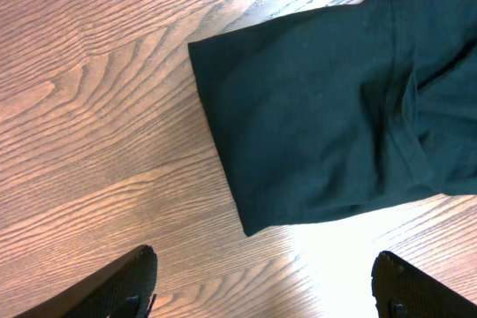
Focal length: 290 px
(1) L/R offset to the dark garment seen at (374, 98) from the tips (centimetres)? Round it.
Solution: 11 centimetres to the right
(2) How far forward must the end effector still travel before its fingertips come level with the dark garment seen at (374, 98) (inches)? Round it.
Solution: roughly 8 inches
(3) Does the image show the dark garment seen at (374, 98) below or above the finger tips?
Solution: above
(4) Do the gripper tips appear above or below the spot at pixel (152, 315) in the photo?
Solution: above
